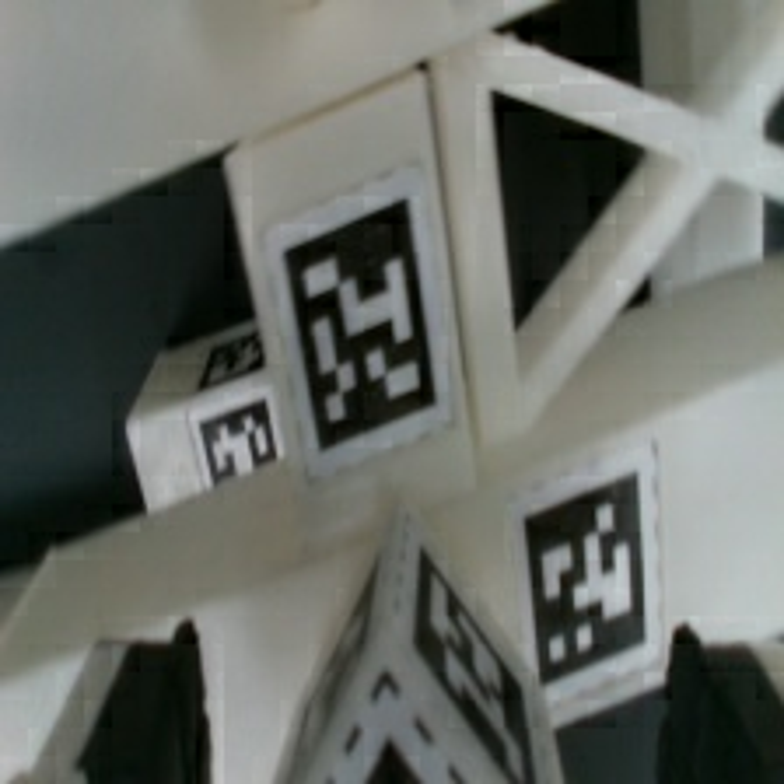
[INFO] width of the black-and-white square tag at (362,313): 1.0 in
